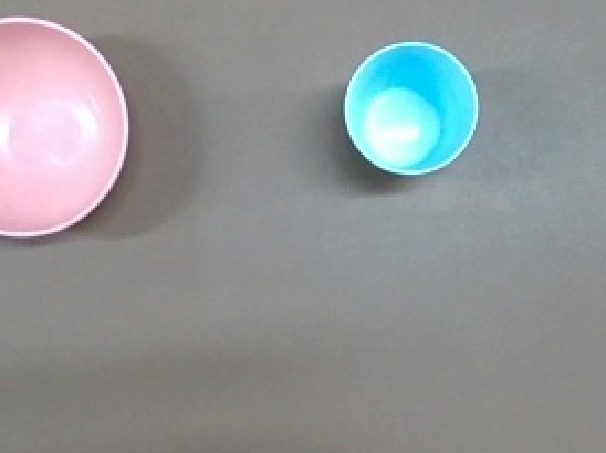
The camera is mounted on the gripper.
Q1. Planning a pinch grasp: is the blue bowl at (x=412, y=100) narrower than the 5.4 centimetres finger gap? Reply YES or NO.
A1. NO

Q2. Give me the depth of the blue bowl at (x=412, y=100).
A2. 56.4 centimetres

